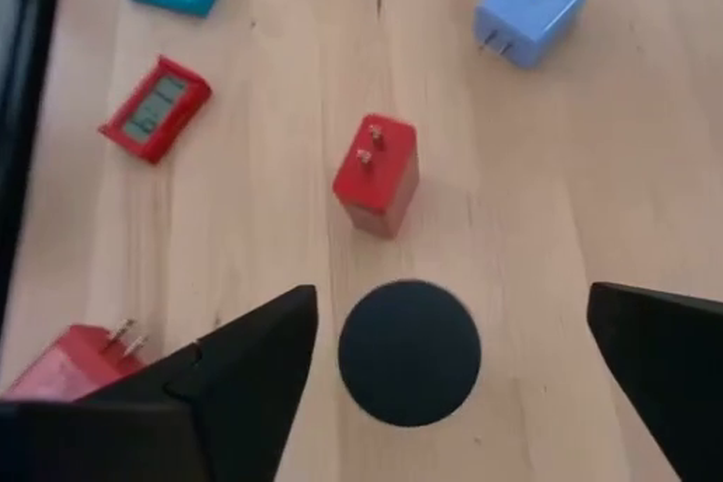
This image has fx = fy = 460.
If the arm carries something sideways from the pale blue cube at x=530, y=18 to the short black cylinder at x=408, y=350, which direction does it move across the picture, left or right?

left

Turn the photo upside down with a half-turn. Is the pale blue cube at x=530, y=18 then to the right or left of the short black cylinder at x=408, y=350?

left

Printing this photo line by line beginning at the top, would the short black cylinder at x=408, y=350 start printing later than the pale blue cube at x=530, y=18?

yes

